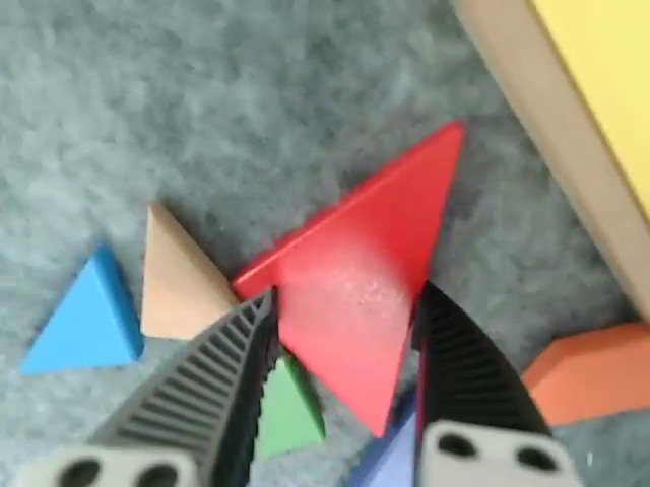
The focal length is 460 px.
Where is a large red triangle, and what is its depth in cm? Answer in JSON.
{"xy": [355, 275], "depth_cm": 11.7}
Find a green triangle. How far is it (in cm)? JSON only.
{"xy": [291, 415], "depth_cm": 13.1}
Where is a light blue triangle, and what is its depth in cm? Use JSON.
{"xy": [86, 320], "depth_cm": 11.8}
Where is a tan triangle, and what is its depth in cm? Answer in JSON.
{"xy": [174, 275], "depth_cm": 11.4}
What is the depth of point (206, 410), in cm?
8.4
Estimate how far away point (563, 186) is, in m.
0.11
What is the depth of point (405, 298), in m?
0.12
